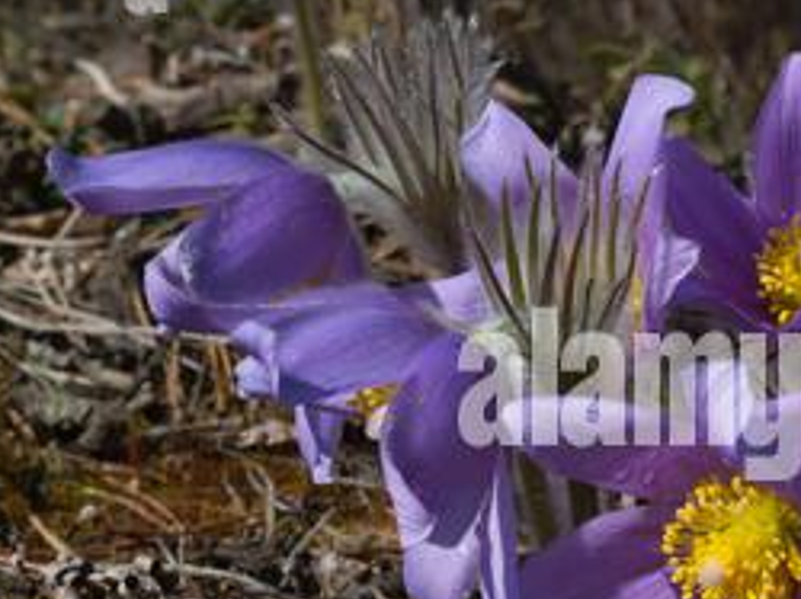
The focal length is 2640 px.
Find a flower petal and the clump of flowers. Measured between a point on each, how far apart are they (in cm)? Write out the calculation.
Flower petal: pixel (161, 174), depth ≈ 34.9 cm
Clump of flowers: pixel (619, 472), depth ≈ 34.5 cm
Difference across the image ≈ 7.2 cm
Depth difference = 34.9 − 34.5 = 0.4 cm
Distance = √(difference across the image² + depth difference²) = √(7.2² + 0.4²) = 7.2 cm
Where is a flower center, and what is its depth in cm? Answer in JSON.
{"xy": [738, 555], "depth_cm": 34.2}
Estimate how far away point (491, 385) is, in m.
0.340
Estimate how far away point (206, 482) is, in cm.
46.4
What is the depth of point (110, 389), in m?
0.479
